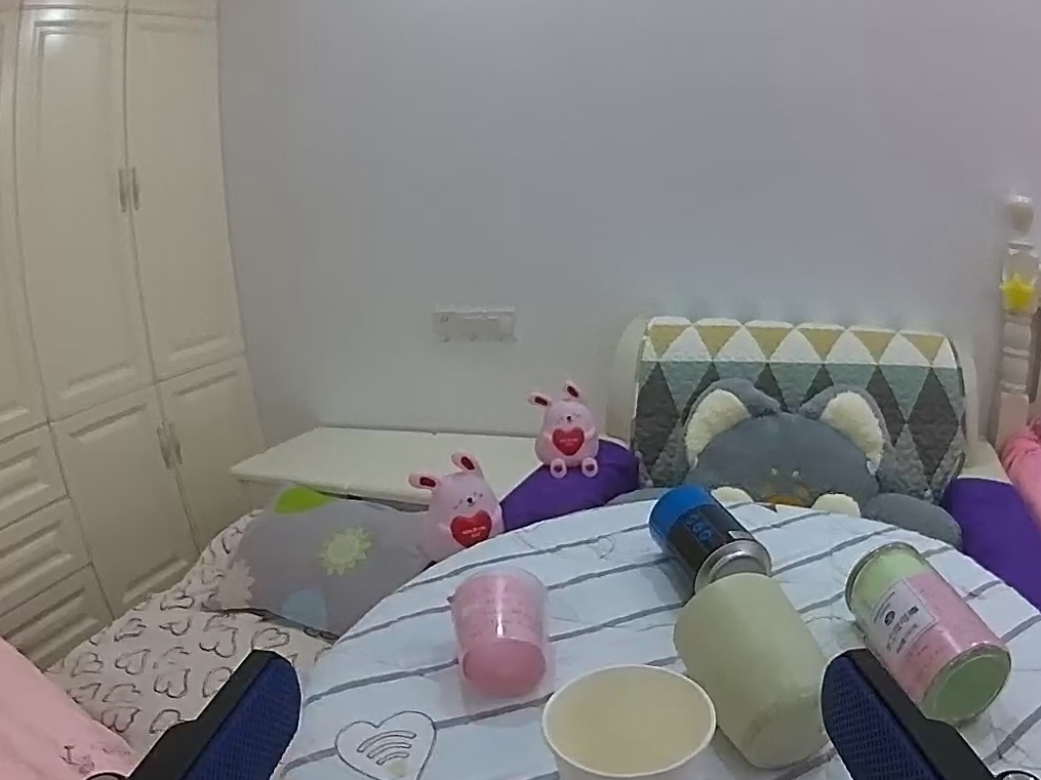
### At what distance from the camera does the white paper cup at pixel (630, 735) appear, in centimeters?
28.6 centimeters

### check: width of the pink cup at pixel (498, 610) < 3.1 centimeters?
no

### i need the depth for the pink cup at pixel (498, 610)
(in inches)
15.4 inches

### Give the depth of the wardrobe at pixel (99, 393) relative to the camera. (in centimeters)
148.3 centimeters

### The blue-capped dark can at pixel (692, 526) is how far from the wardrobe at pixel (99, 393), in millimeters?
1773 millimeters

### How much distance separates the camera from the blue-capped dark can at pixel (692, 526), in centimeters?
47.8 centimeters

